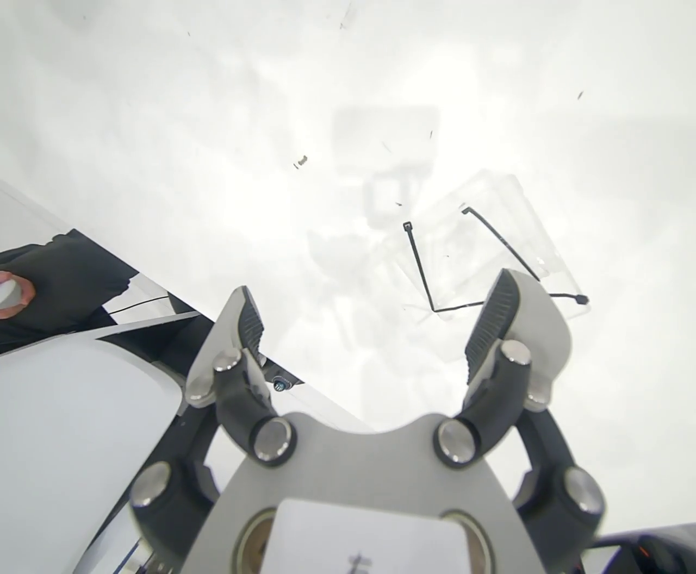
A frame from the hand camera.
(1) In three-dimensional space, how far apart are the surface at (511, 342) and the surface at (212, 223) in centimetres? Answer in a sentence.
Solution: My estimate is 23.6 cm.
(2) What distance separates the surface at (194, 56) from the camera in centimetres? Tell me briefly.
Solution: Looks like 15.8 cm.
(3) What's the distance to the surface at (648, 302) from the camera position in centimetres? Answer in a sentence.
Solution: I'd say 16.8 cm.
